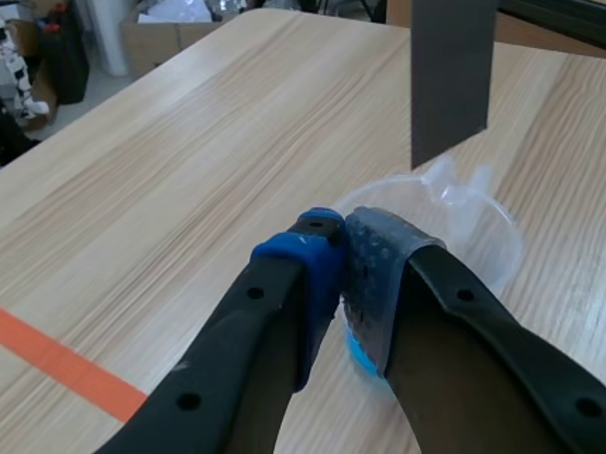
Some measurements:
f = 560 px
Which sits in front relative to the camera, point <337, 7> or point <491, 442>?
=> point <491, 442>
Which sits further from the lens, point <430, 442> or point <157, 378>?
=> point <157, 378>
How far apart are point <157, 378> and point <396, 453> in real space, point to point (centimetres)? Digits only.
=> 14.1
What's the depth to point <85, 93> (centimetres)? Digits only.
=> 233.9
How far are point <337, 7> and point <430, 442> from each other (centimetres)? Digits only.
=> 258.5
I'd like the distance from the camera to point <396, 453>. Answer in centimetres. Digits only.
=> 27.8
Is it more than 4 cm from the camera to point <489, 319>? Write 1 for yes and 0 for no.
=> 1
